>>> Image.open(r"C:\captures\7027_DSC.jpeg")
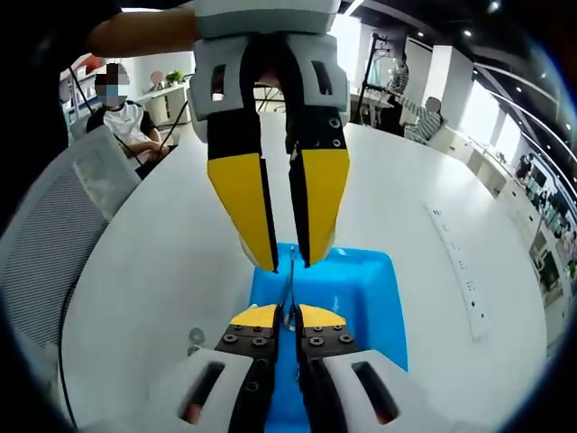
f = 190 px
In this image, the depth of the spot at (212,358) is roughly 5 centimetres.
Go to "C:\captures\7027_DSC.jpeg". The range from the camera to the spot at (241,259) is 21 centimetres.
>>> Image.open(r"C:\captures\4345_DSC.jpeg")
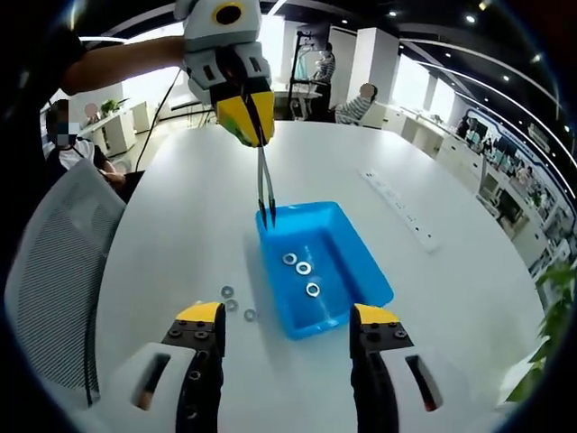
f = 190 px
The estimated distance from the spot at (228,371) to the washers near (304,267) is 16 centimetres.
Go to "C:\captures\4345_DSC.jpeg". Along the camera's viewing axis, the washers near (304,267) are 25 centimetres out.
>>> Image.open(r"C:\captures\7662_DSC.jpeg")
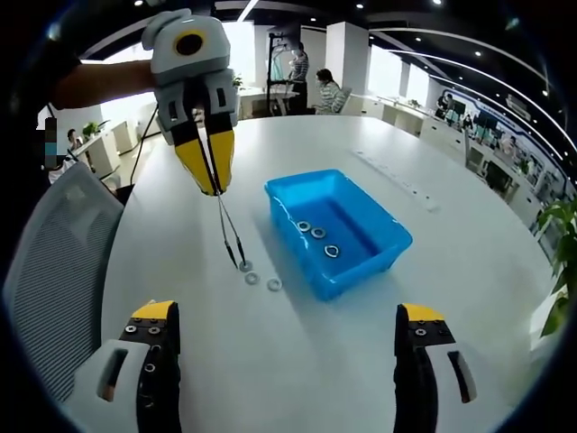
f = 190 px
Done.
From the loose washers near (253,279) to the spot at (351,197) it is 18 centimetres.
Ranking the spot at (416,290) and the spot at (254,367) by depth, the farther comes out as the spot at (416,290).
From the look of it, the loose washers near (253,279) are 20 centimetres from the camera.
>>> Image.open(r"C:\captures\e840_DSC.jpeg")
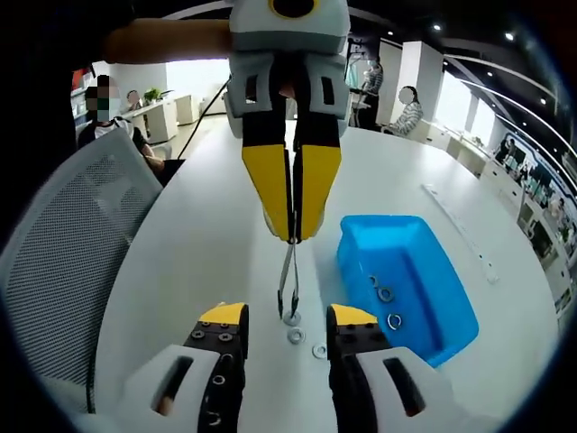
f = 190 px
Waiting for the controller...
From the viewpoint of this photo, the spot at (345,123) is 10 centimetres away.
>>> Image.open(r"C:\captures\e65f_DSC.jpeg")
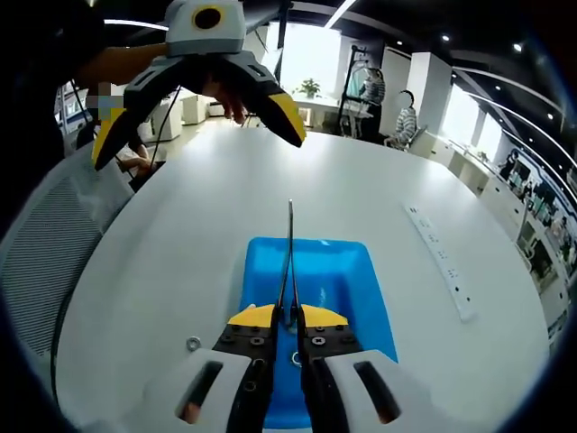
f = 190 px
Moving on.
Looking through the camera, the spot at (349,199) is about 35 centimetres away.
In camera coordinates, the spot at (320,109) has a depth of 183 centimetres.
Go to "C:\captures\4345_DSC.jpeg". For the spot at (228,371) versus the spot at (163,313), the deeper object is the spot at (163,313).
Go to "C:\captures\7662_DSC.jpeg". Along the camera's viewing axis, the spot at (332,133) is 61 centimetres out.
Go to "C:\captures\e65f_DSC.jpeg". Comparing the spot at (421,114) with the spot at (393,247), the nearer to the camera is the spot at (393,247).
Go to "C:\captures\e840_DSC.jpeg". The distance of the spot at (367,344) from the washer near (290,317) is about 11 centimetres.
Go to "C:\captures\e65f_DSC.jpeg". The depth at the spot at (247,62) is 13 centimetres.
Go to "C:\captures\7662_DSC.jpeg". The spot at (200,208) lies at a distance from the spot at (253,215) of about 9 centimetres.
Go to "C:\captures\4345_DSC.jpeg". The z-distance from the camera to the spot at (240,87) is 13 centimetres.
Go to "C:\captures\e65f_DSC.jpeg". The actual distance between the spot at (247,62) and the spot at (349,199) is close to 29 centimetres.
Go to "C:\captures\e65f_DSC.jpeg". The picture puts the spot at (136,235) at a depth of 22 centimetres.
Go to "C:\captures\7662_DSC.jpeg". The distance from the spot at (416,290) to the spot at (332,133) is 58 centimetres.
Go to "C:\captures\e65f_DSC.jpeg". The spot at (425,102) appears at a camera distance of 254 centimetres.
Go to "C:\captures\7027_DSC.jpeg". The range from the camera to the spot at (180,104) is 239 centimetres.
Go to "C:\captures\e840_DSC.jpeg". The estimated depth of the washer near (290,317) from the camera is 16 centimetres.
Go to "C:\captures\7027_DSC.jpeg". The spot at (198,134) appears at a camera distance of 7 centimetres.
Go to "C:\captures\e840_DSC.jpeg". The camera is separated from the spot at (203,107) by 345 centimetres.
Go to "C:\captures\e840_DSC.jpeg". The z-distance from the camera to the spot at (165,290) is 16 centimetres.
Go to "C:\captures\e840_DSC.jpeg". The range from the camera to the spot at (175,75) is 269 centimetres.
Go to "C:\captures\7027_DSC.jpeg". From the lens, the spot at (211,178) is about 7 centimetres away.
